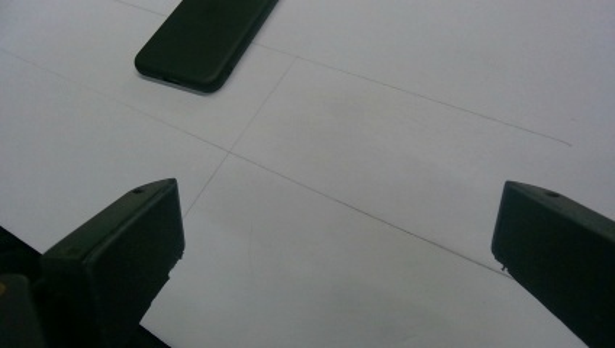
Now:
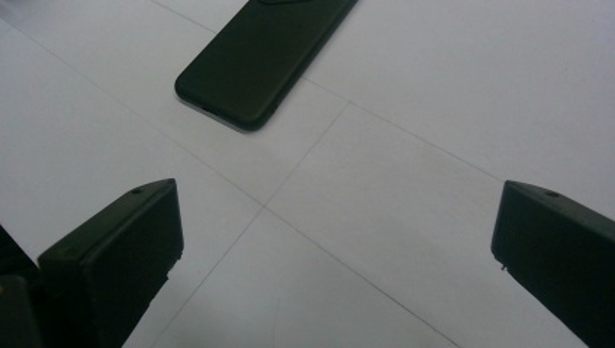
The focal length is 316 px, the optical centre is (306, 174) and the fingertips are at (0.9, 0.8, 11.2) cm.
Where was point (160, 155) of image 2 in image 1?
[127, 125]
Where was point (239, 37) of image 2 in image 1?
[190, 15]
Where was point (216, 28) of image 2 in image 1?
[168, 11]
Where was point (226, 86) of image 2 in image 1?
[183, 56]
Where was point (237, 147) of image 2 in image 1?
[199, 107]
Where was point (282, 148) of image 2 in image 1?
[240, 102]
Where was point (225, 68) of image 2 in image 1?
[180, 42]
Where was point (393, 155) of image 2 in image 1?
[341, 94]
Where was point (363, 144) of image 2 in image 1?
[313, 89]
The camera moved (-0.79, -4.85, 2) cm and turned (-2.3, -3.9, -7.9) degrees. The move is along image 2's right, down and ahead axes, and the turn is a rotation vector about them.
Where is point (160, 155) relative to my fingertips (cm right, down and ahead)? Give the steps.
Match in image 1: (127, 125)
Lens distortion: small
Without the rotation = (127, 125) rotated by (2.3, 3.9, 7.9) degrees = (162, 92)
Shift in y = 92 − 155 = -63 px
Pixels from centre = 92 − 174 = -82 px
Depth = (focal length × move down − pixels from centre × move ahead) ÷ shift = (316 × (-4.85) − (-82) × 2) ÷ (-63) = (-1532.6 − (-164)) ÷ (-63) = -1368.6 ÷ (-63) = 21.7 cm
Right of the camera = (x − centre x) × depth ÷ focal length = (160 − 306) × 21.7 ÷ 316 = -10.0 cm
Down from the camera = (y − centre y) × depth ÷ focal length = (155 − 174) × 21.7 ÷ 316 = -1.3 cm
From the fingertips = (right, down, depth) − fingertips = (-10.0, -1.3, 21.7) − (0.9, 0.8, 11.2) = (-10.9, -2.1, 10.5) cm
Between the fingers? no
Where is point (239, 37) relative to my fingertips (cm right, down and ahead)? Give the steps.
Match in image 1: (190, 15)
Lens distortion: small
Without the rotation = (190, 15) rotated by (2.3, 3.9, 7.9) degrees = (235, -11)
Shift in y = -11 − 37 = -48 px
Pixels from centre = -11 − 174 = -185 px
Depth = (focal length × move down − pixels from centre × move ahead) ÷ shift = (316 × (-4.85) − (-185) × 2) ÷ (-48) = (-1532.6 − (-370)) ÷ (-48) = -1162.6 ÷ (-48) = 24.2 cm
Right of the camera = (x − centre x) × depth ÷ focal length = (239 − 306) × 24.2 ÷ 316 = -5.1 cm
Down from the camera = (y − centre y) × depth ÷ focal length = (37 − 174) × 24.2 ÷ 316 = -10.5 cm
From the fingertips = (right, down, depth) − fingertips = (-5.1, -10.5, 24.2) − (0.9, 0.8, 11.2) = (-6.0, -11.3, 13.0) cm
Between the fingers? no
